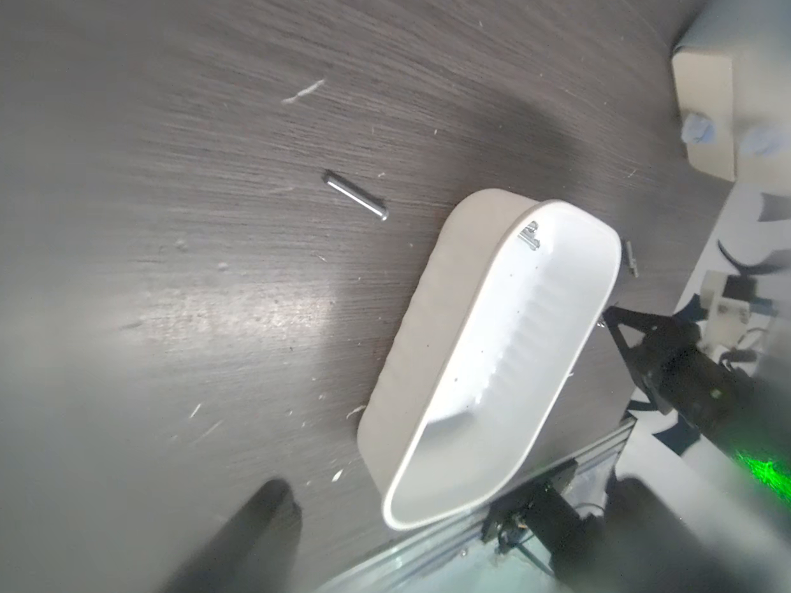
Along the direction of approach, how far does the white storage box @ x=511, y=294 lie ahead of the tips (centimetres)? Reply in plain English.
The forward offset of the white storage box @ x=511, y=294 from the gripper's fingertips along the tool axis is 25.8 cm.
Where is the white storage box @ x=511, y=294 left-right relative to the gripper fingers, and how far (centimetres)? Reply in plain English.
The lateral move that lines the hand up with the white storage box @ x=511, y=294 is 6.3 cm to the right.
